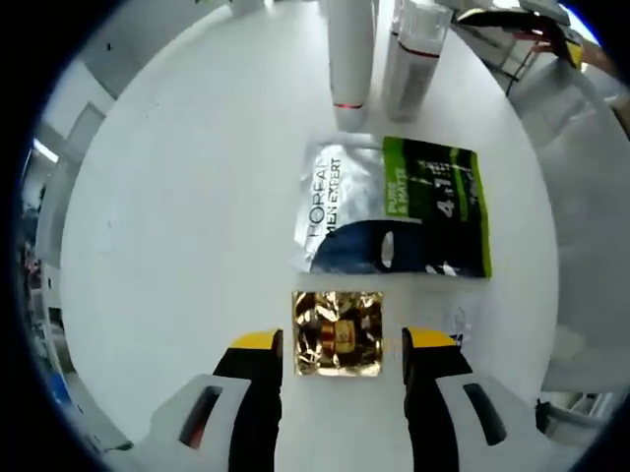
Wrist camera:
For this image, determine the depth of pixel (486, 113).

6.7 in

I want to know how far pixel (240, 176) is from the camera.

6.3 in

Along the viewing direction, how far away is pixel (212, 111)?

7.2 in

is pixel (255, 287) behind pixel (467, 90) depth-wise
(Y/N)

N

